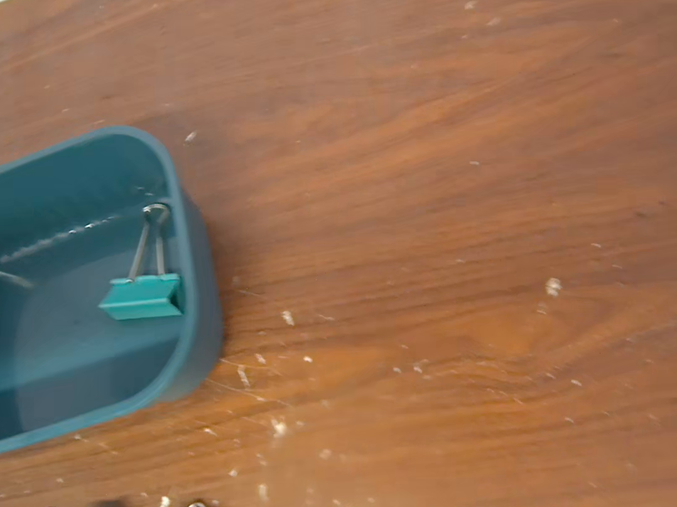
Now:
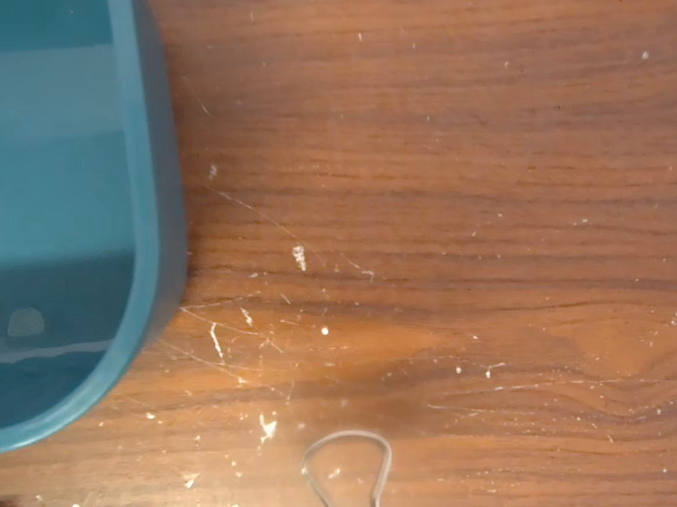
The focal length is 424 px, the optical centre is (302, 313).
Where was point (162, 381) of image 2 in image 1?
[212, 406]
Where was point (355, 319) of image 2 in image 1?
[325, 348]
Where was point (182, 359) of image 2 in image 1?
[224, 390]
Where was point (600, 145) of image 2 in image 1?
[459, 217]
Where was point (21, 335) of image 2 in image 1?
[133, 391]
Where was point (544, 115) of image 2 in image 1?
[419, 209]
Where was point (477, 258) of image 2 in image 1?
[395, 297]
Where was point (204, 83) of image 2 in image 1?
[224, 237]
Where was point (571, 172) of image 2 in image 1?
[444, 236]
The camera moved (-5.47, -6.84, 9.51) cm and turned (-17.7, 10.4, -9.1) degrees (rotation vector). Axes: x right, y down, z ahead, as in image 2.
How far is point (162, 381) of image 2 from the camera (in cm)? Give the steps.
Same point in image 1: (212, 406)
Lens distortion: small
With the camera's turn undone = (212, 406) rotated by (17.7, -10.4, 9.1) degrees = (125, 253)
Shift in y = 253 − 381 = -128 px
Pixels from centre = 253 − 313 = -60 px
Depth = (focal length × move down − pixels from centre × move ahead) / shift = (424 × (-6.84) − (-60) × 9.51) / (-128) = (-2900.16 − (-570.6)) / (-128) = -2329.56 / (-128) = 18.2 cm
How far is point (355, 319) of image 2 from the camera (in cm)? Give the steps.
Same point in image 1: (325, 348)
Lens distortion: small
With the camera's turn undone = (325, 348) rotated by (17.7, -10.4, 9.1) degrees = (252, 212)
Shift in y = 212 − 319 = -107 px
Pixels from centre = 212 − 313 = -101 px
Depth = (focal length × move down − pixels from centre × move ahead) / shift = (424 × (-6.84) − (-101) × 9.51) / (-107) = (-2900.16 − (-960.51)) / (-107) = -1939.65 / (-107) = 18.1 cm
